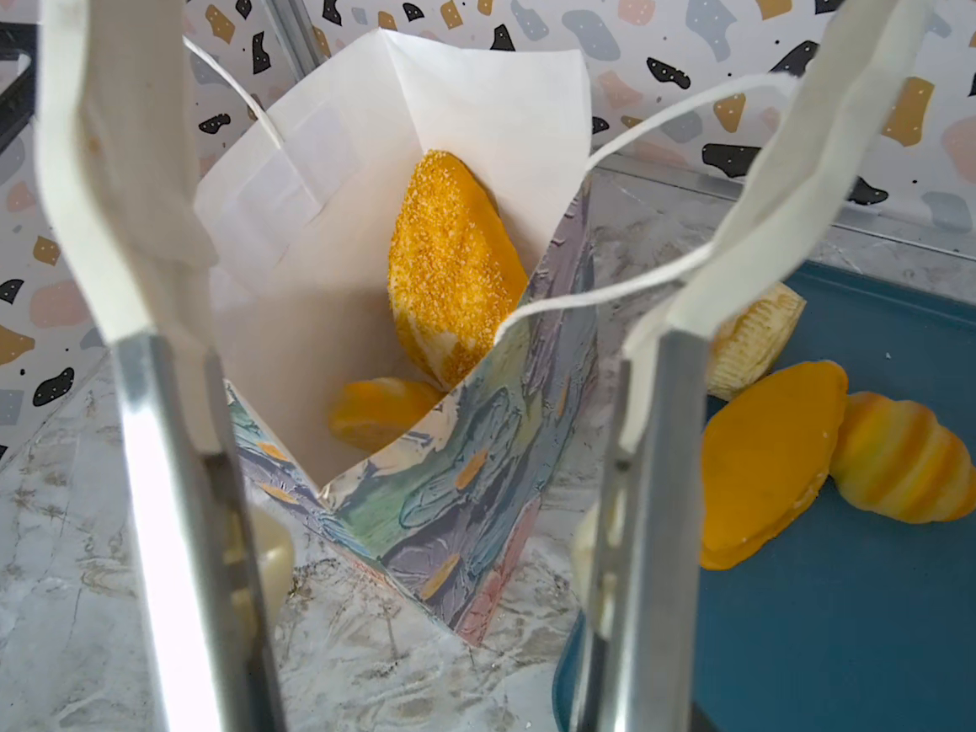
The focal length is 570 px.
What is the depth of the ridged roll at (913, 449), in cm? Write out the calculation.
True span ≈ 6.5 cm
Edge pixels: (893, 519), (926, 407)
Span in pixels = sqrt((926 - 893)^2 + (519 - 407)^2) = 117 px
Depth = focal length * true span / span in pixels = 570 * 6.5 / 117 = 31.7 cm
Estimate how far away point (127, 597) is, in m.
0.45
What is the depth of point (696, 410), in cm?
6.2
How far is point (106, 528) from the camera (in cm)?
48.6
